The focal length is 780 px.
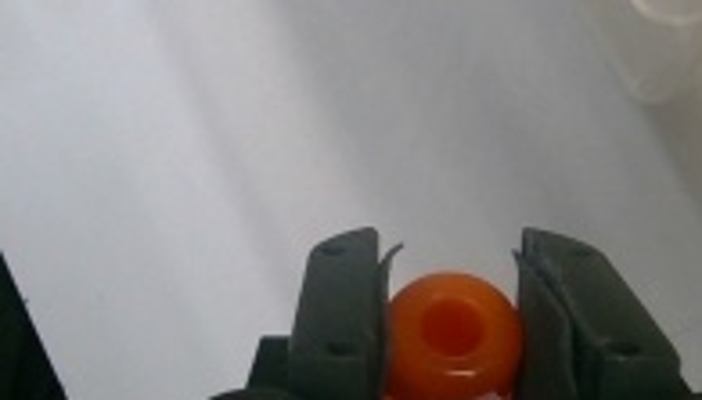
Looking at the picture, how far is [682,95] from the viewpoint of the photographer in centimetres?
29.6

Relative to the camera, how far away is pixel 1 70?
327mm

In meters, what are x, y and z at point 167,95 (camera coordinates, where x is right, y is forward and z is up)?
(-0.072, 0.319, 0.041)

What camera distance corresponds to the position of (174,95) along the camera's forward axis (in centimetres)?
31.8

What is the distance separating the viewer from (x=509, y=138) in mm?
301

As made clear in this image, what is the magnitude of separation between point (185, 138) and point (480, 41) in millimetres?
121

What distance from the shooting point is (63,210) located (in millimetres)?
315

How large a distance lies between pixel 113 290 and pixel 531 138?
0.172 metres

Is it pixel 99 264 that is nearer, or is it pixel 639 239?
pixel 639 239

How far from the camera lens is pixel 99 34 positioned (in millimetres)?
326

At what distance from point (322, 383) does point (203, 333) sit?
23.4 cm

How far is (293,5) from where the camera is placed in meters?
0.319

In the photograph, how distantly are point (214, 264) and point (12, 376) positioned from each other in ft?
0.488

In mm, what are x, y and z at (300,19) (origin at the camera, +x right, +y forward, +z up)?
(-19, 318, 70)

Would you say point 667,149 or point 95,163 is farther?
point 95,163

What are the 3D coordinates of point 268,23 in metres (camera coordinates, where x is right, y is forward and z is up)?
(-0.032, 0.319, 0.069)

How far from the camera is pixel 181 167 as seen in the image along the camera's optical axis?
1.027ft

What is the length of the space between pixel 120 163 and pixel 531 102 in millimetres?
162

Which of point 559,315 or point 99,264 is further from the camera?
point 99,264

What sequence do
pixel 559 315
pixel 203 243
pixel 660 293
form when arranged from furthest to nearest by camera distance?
1. pixel 203 243
2. pixel 660 293
3. pixel 559 315

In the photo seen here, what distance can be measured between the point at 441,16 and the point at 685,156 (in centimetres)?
10.8

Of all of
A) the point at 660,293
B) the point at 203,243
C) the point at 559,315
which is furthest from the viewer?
the point at 203,243

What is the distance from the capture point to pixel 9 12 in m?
0.331
